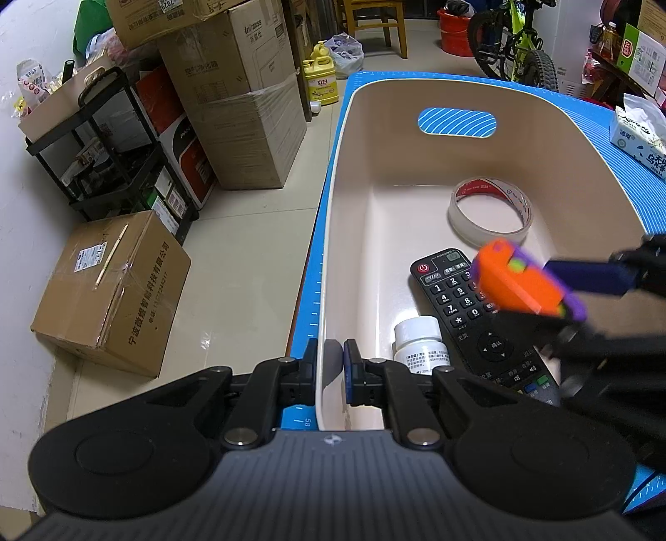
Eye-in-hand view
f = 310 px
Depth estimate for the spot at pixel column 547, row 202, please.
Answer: ~24.8 cm.
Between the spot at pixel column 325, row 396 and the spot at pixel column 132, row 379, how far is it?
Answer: ~86.1 cm.
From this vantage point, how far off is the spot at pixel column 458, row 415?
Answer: ~6.3 cm.
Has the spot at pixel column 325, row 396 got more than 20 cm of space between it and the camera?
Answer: No.
